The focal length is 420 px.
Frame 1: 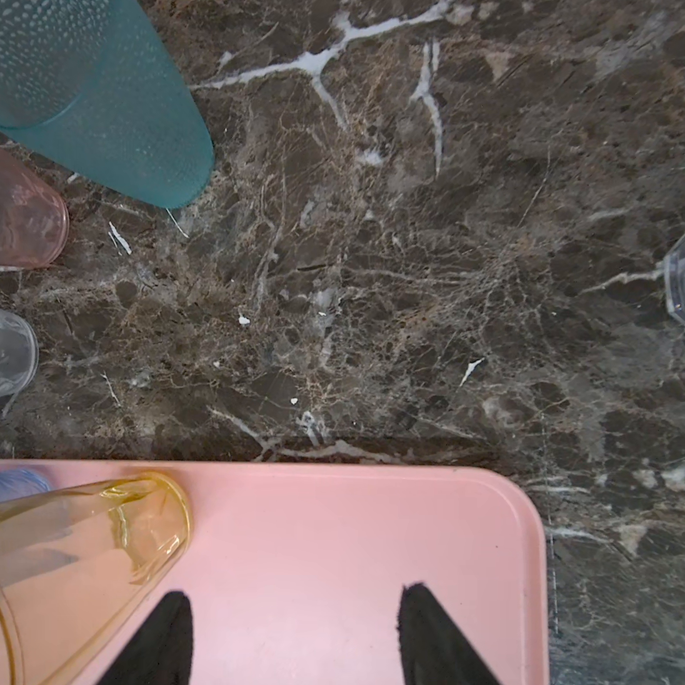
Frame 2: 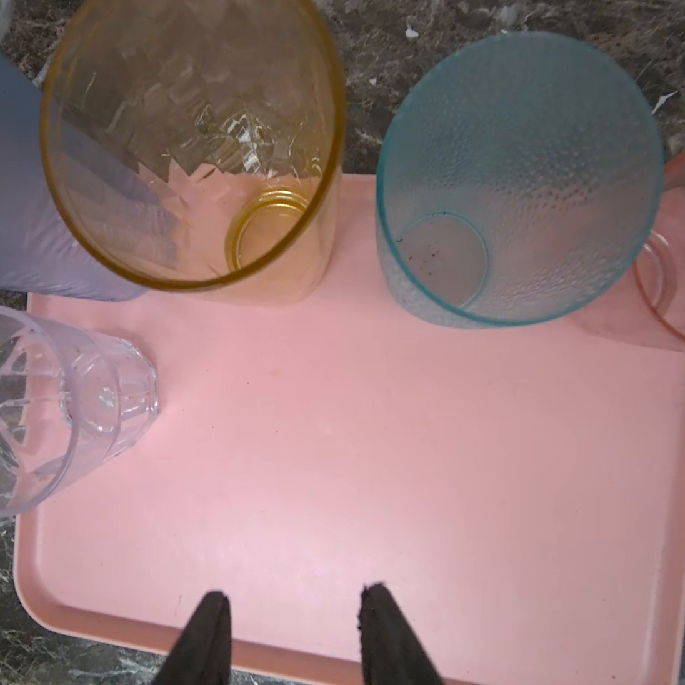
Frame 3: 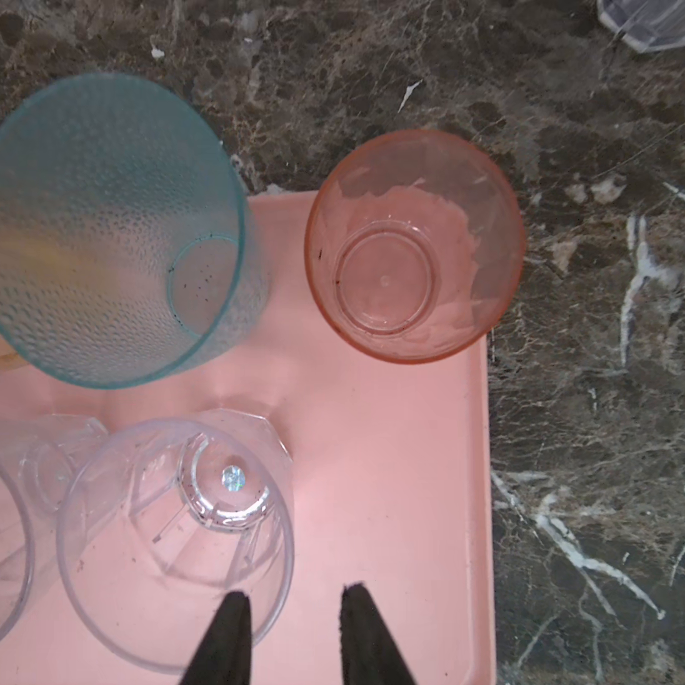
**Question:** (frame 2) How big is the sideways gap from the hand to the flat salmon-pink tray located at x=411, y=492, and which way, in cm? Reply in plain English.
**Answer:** 6.8 centimetres right to line up with the flat salmon-pink tray located at x=411, y=492.

